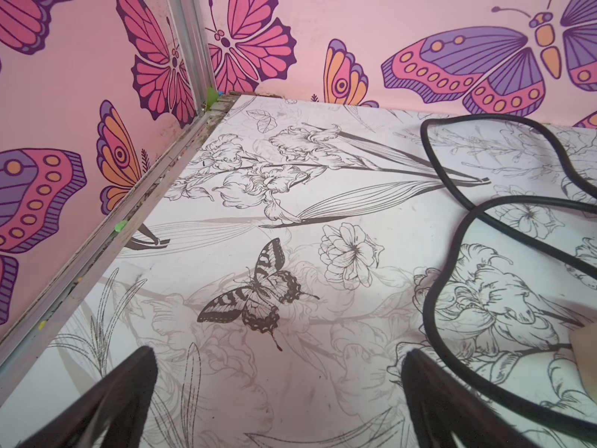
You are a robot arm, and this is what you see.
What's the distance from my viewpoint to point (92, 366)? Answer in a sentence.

The camera sees point (92, 366) at a depth of 16.3cm.

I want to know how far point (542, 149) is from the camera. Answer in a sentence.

The z-distance from the camera to point (542, 149) is 31.7cm.

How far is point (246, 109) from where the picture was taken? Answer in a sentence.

In this image, the depth of point (246, 109) is roughly 37.9cm.

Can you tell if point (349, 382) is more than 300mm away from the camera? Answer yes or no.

no

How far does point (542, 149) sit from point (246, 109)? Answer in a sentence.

Measured in 3D, the distance from point (246, 109) to point (542, 149) is 38.2cm.

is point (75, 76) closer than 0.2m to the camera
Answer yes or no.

no

